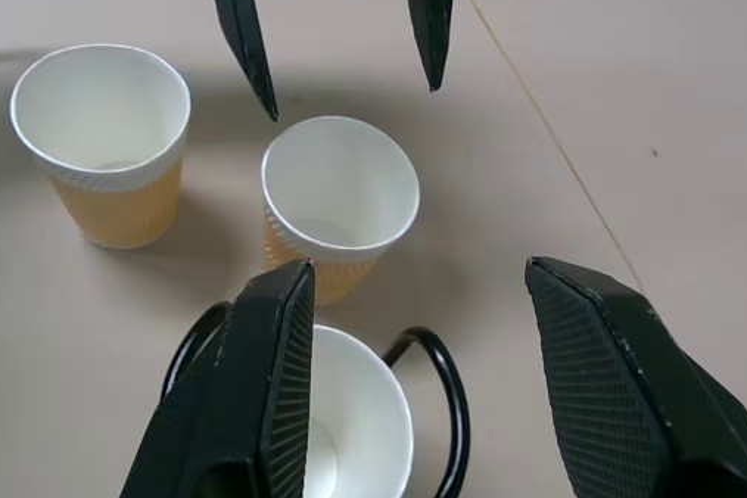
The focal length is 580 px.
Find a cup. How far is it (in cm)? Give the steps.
Location: (99, 112)
Opposite edges: (62, 50), (173, 217)
Apparent size = √((173 − 62)² + (217 − 50)²) = 201 px
True size ≈ 9.6 cm
Distance = focal length × true size ÷ apparent size = 580 × 9.6 ÷ 201 = 27.7 cm
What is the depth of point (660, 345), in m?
0.07
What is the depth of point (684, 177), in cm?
45.2
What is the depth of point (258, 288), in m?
0.08
